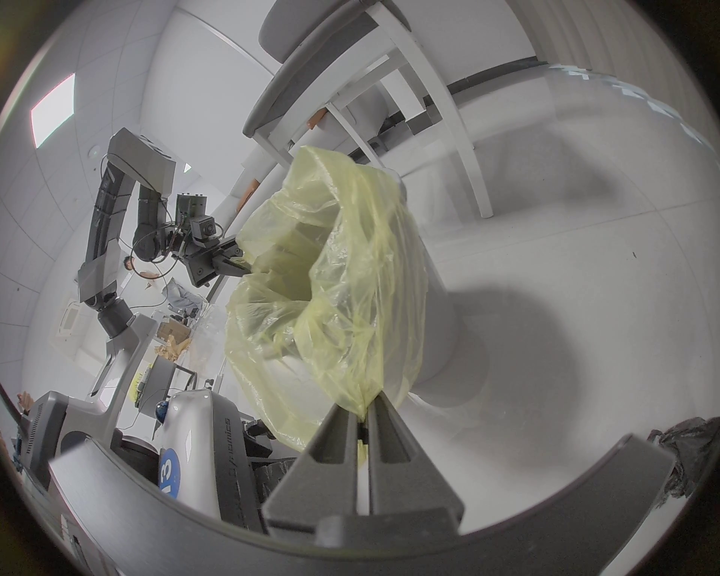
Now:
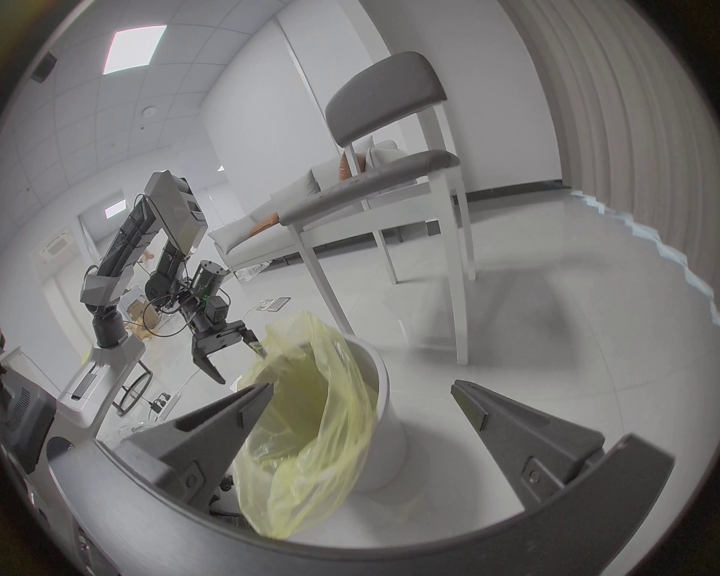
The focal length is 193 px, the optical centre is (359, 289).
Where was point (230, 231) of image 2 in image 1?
[219, 215]
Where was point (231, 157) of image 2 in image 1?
[189, 148]
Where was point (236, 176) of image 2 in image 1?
[202, 163]
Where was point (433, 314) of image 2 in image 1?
[440, 188]
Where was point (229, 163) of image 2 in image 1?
[190, 155]
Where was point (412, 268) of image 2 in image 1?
[405, 164]
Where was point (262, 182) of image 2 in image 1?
[229, 156]
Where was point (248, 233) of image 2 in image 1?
[236, 209]
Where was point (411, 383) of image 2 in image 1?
[439, 252]
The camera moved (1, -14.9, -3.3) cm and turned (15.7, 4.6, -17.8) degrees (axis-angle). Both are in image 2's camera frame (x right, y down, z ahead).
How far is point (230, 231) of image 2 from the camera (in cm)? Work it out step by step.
In image 1: (219, 215)
Lens distortion: too large to triangulate
Depth by eye ≈ 217.3 cm
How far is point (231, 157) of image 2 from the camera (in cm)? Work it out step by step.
In image 1: (189, 148)
Lens distortion: too large to triangulate
Depth by eye ≈ 216.3 cm
